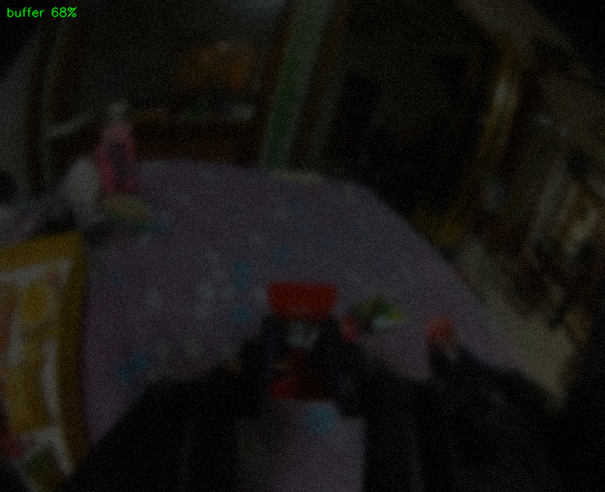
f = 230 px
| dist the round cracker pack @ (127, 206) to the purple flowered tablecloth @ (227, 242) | 0.18 m. |
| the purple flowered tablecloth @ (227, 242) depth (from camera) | 0.32 m. |
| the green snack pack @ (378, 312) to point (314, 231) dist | 0.21 m. |
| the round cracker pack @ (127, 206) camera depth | 0.28 m. |
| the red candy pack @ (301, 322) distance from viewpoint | 0.12 m. |
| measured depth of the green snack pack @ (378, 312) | 0.24 m. |
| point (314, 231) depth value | 0.40 m. |
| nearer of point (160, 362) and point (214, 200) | Point (160, 362). |
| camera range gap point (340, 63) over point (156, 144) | 2.42 m. |
